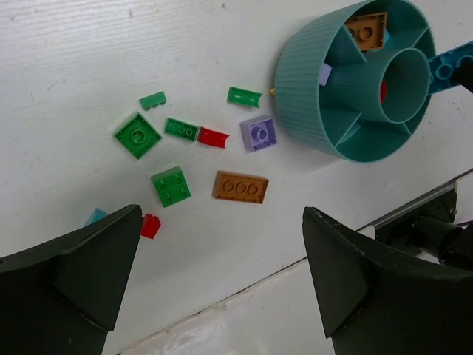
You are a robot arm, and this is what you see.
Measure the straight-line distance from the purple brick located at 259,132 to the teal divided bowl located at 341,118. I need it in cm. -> around 8.9 cm
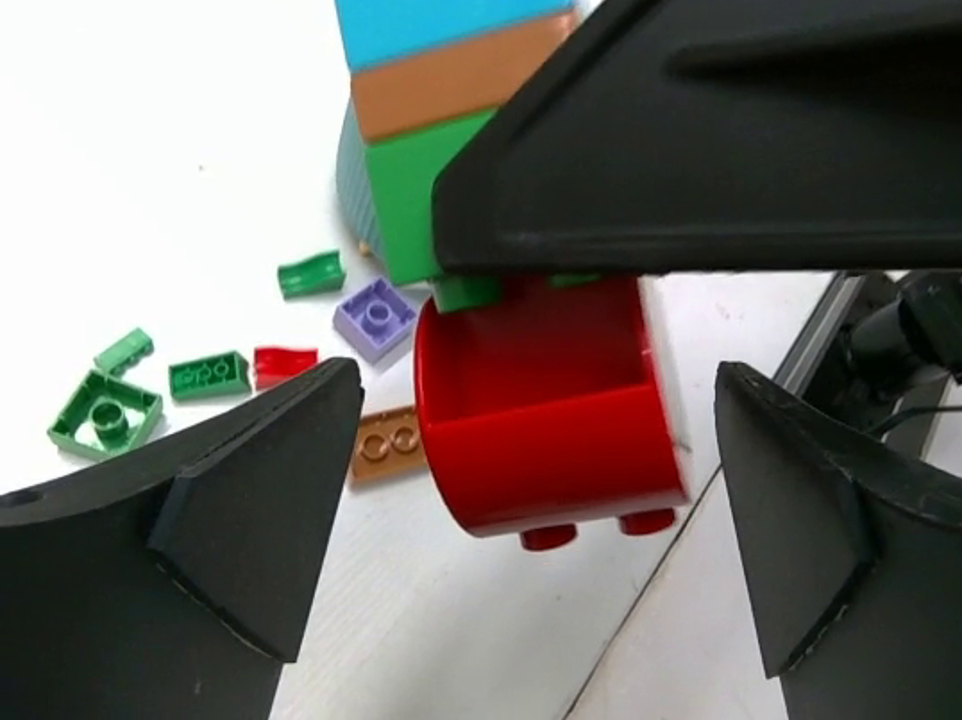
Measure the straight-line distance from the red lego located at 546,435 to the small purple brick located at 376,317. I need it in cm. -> around 31.0 cm
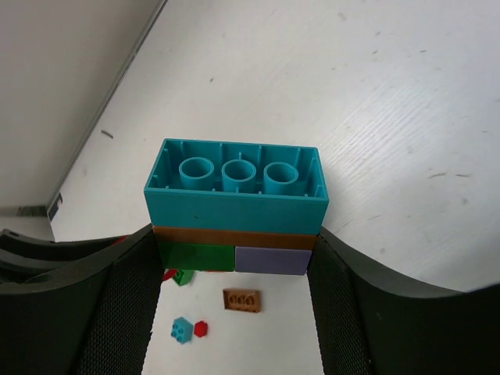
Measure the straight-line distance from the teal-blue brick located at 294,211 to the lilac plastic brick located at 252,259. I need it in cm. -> around 3.1 cm
